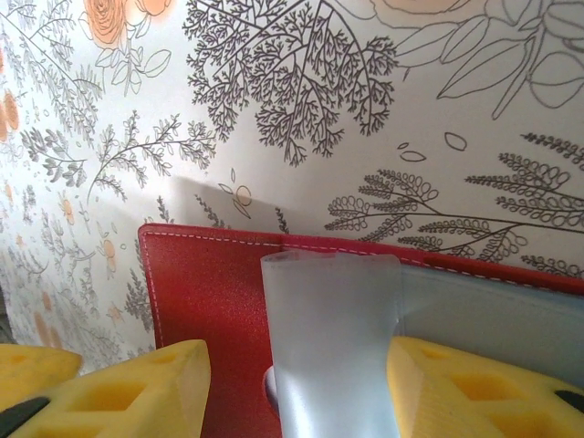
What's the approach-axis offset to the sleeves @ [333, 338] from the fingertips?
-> 0.2 inches
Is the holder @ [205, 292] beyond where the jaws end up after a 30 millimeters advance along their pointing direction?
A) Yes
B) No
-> A) Yes
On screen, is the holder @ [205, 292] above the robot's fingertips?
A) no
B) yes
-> B) yes
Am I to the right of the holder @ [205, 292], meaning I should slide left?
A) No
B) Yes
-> B) Yes
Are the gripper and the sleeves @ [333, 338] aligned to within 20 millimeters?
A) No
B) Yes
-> B) Yes
